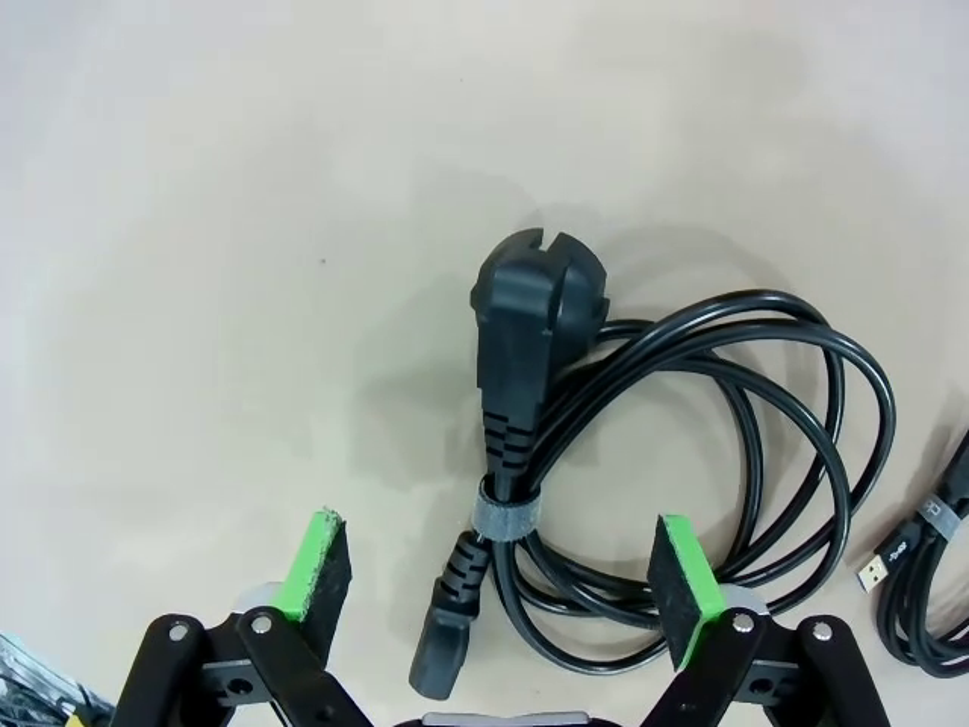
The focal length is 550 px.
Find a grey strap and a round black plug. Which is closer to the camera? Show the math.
Grey strap: at (507, 517), depth ≈ 15.5 cm
Round black plug: at (533, 296), depth ≈ 11.8 cm
Comparison: 11.8 < 15.5
Closer: round black plug
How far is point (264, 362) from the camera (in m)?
0.170
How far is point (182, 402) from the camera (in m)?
0.174
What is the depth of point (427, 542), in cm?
18.4
